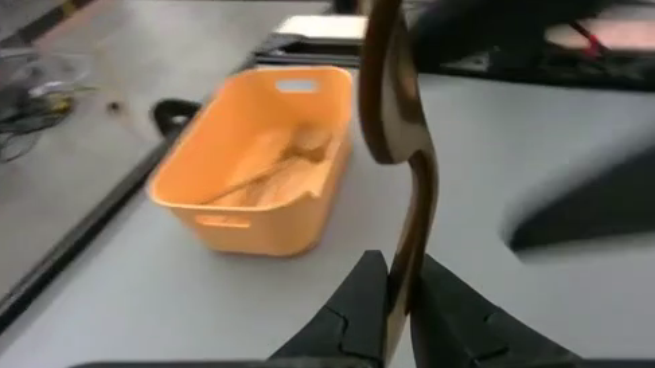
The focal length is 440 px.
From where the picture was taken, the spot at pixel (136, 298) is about 0.391 m away.
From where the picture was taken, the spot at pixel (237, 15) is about 3.320 m away.
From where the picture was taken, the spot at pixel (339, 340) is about 0.062 m away.
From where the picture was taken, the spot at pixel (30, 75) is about 3.035 m away.
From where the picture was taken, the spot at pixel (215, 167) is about 0.451 m away.
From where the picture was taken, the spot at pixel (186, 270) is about 0.403 m away.
